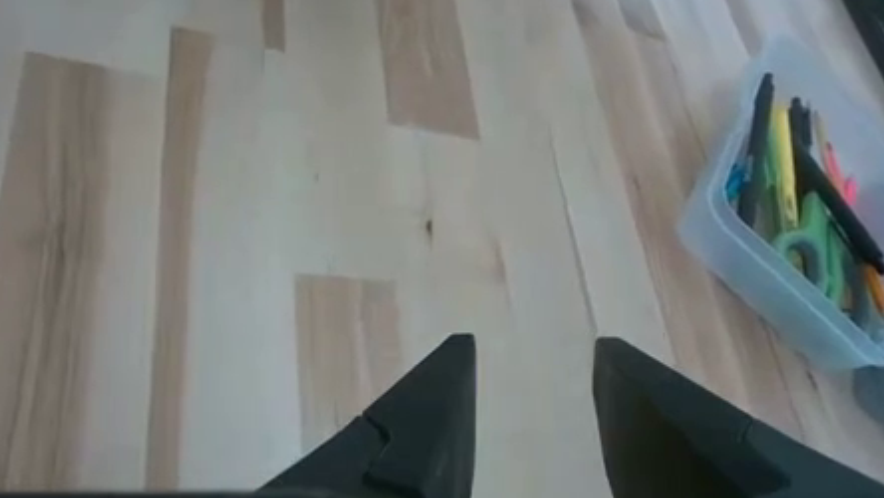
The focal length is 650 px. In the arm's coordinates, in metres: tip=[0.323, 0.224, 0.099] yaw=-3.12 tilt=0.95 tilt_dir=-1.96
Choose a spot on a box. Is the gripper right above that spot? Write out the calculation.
Box: pixel (773, 265)
Where the gripper would land: (321, 463)
Gap right in the image ≈ 0.206 m
Gap up in the image ≈ 0.106 m
Image right, in the arm's axes = (cos(yaw), sin(yaw)) = (cos(-3.12), sin(-3.12)) = (-1.000, -0.022)
Image up, in the arm's axes = (-sin(yaw), cos(yaw)) = (0.022, -1.000)
Move = gap right · image right + gap up · image up = 0.206 · (-1.000, -0.022) + 0.106 · (0.022, -1.000) = (-0.204, -0.111) m
New position = tip + move = (0.323, 0.224) + (-0.204, -0.111) = (0.119, 0.113) m
Length of the move = √((-0.204)² + (-0.111)²) = 0.232 m
Lined up (within 0.02 m)? 0.232 ≥ 0.02, so no
